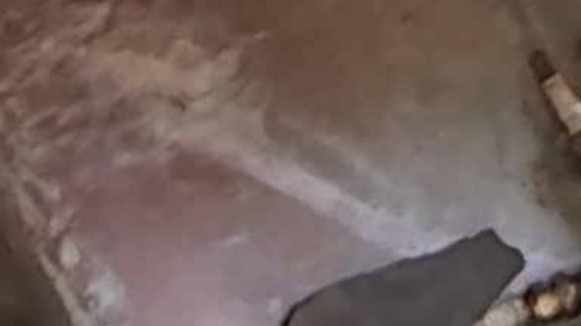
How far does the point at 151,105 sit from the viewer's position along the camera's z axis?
0.45m

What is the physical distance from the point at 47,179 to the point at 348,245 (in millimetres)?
116

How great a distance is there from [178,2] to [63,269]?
0.380 feet

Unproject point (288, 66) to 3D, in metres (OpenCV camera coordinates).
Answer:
(-0.001, -0.038, 0.462)

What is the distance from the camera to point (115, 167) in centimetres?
44.4

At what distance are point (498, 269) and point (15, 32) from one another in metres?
0.20

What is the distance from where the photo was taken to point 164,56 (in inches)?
18.08

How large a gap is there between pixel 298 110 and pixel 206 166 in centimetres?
4.2

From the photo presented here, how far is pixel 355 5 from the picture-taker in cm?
46.7

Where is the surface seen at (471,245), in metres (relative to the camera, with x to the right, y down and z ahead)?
(0.070, 0.032, 0.456)

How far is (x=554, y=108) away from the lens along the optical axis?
0.47 m

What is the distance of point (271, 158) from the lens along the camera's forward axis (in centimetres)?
45.6

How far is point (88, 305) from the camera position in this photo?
41.6 centimetres

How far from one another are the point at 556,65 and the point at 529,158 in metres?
0.04

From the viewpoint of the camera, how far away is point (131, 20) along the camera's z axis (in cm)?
46.1

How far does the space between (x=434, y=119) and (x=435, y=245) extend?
5.0 cm

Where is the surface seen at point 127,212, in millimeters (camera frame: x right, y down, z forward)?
(-60, 18, 435)

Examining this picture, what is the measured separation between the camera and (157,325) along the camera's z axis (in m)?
0.42
